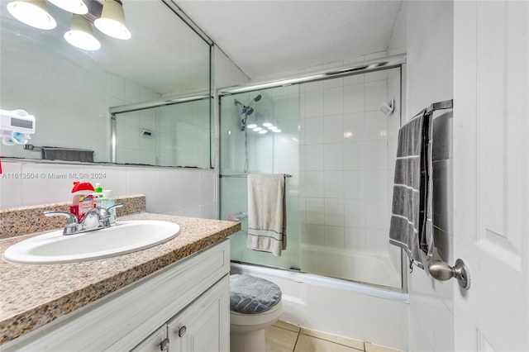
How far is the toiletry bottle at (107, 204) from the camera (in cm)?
85.4
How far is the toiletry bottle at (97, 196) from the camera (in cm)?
82.6
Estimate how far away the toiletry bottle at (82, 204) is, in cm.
79.2
